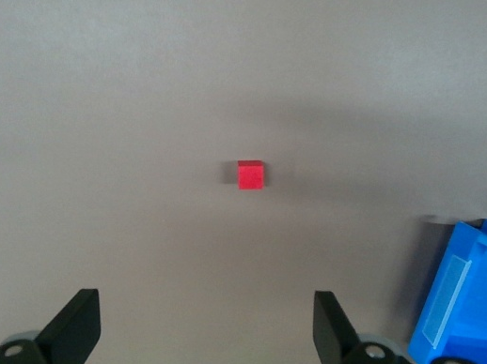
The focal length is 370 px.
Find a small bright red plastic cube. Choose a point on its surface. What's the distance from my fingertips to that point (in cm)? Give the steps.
Where the fingertips would meet: pixel (207, 314), depth: about 16.4 cm
Small bright red plastic cube: pixel (249, 168), depth: about 51.6 cm
Forward = object depth - fingertip depth = 51.6 - 16.4 = 35.2 cm
Right of the fingertips: about 3.7 cm
Down from the fingertips: about -7.4 cm
Distance = sqrt(forward^2 + right^2 + down^2) = sqrt(35.2^2 + 3.7^2 + (-7.4)^2) = 36.2 cm
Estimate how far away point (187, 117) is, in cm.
52.7
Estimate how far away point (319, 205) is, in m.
0.567
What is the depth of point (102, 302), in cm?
61.2
